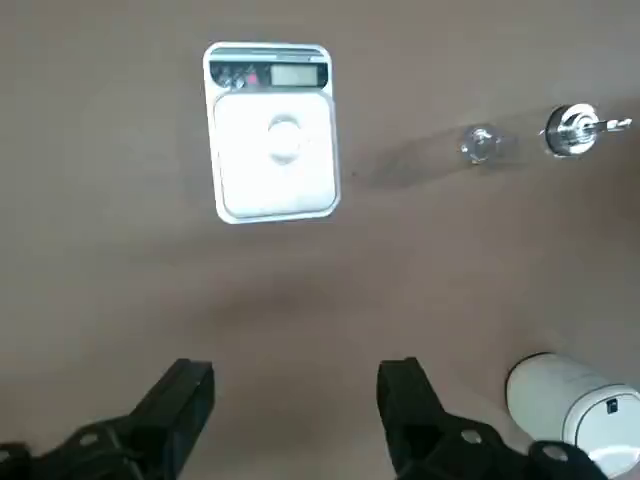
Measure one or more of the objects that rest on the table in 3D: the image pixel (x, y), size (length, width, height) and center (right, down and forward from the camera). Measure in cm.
- silver digital scale: [271, 116], [20.5, 14.8, 3.4], [-5.6, -12.8, 46.7] cm

